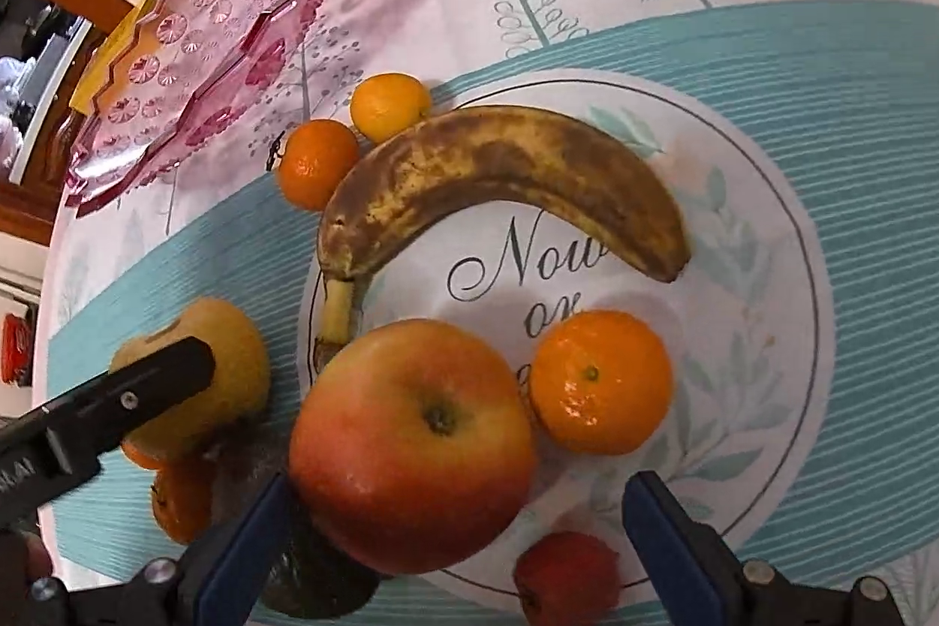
need width of the red apple at 412,453 -> about 6.1 cm
Pick the nearer of the banana at 475,155 and the red apple at 412,453. -> the red apple
